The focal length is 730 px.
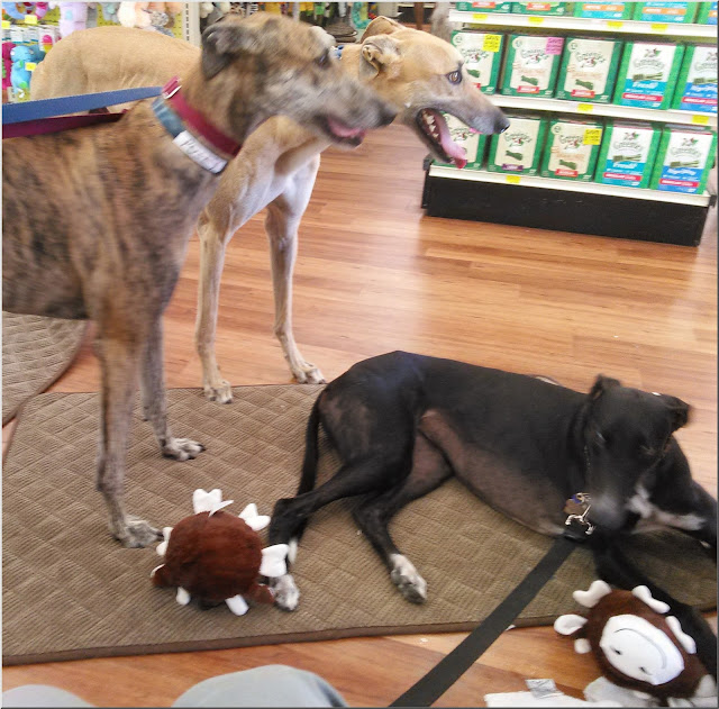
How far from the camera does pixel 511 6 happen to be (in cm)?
369

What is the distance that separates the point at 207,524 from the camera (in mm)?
1604

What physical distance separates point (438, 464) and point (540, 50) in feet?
8.65

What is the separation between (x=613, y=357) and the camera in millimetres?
2787

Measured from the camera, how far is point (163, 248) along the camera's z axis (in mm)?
1507

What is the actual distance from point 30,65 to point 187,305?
2.12m

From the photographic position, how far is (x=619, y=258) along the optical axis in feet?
12.2

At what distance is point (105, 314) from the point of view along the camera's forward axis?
1.52 m

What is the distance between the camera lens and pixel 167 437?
2.09 metres

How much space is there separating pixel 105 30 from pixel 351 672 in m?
2.14

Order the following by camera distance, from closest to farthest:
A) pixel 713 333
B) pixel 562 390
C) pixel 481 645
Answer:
1. pixel 713 333
2. pixel 481 645
3. pixel 562 390

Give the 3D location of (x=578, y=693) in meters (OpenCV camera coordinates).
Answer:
(0.45, 0.69, 1.49)

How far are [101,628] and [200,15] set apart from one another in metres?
3.80

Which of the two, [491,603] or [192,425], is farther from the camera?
[192,425]

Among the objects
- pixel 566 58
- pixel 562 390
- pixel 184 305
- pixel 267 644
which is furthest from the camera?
pixel 566 58

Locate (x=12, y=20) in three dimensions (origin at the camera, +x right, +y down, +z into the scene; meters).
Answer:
(-2.05, -1.97, 4.30)

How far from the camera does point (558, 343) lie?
2895mm

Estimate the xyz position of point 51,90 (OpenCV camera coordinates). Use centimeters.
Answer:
(-103, -88, 243)

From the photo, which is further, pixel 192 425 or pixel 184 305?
pixel 184 305

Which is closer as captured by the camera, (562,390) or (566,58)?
(562,390)

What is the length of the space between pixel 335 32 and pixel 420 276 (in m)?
2.85

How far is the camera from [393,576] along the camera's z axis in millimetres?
1716

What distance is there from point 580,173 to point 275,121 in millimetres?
2321
